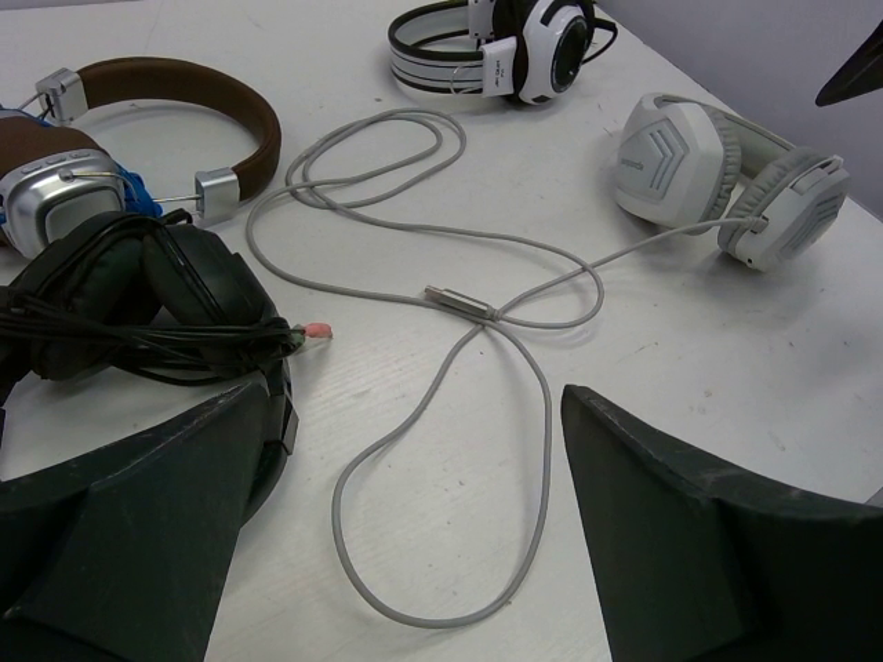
Want the black headphones located at (80, 306) farther from the image centre? Push it from which side, right or left?

Right.

Pushing the grey ear cup located at (780, 173) away from the black headphones located at (80, 306): right or left, camera view?

Right.

If a tool must reach the cat-ear headphones located at (531, 42) from the side not facing the grey ear cup located at (780, 173), is that left or right, from the camera's view?

Left.

